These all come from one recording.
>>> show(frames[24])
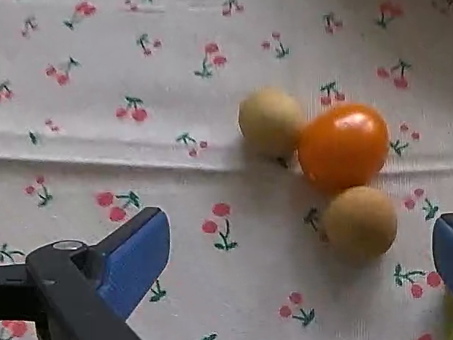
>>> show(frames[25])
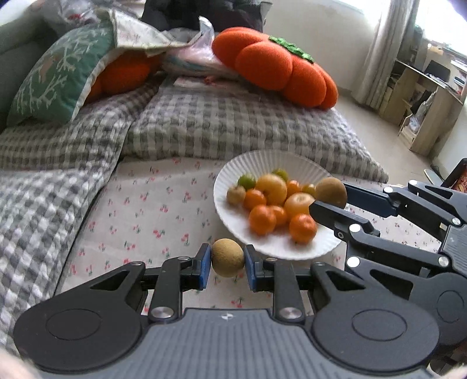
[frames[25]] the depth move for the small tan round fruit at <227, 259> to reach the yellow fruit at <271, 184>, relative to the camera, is farther
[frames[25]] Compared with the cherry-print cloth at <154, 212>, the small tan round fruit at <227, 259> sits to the right in the photo.
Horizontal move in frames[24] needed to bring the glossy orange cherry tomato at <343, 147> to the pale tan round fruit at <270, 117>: left.
